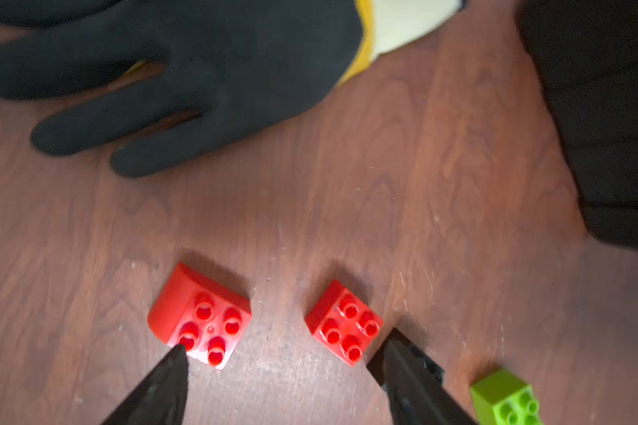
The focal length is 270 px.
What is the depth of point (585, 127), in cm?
17.4
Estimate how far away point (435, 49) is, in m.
0.18
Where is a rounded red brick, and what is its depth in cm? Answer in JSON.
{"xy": [203, 318], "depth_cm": 13.3}
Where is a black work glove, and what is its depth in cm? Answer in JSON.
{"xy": [223, 49], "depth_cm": 13.9}
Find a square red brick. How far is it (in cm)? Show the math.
Position in the image: (344, 326)
Opposite edges: (325, 346), (361, 302)
Apparent size = sqrt((361 - 325)**2 + (346 - 302)**2) = 57 px
Actual size ~ 3.1 cm
Depth = focal length * actual size / apparent size = 270 * 3.1 / 57 = 14.7 cm
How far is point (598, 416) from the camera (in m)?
0.22
